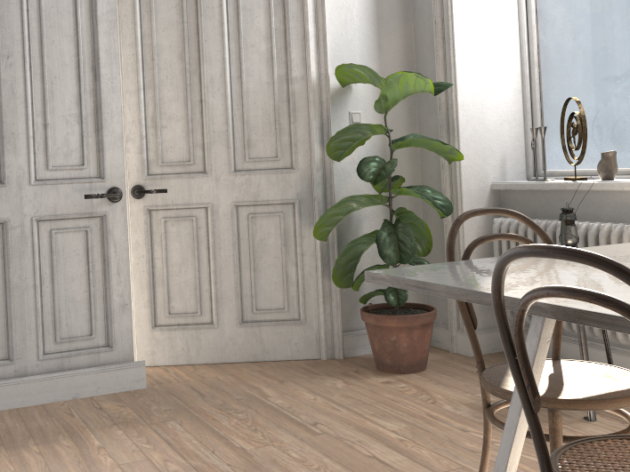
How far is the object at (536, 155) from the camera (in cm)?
430.9
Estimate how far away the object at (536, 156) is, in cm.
417.9
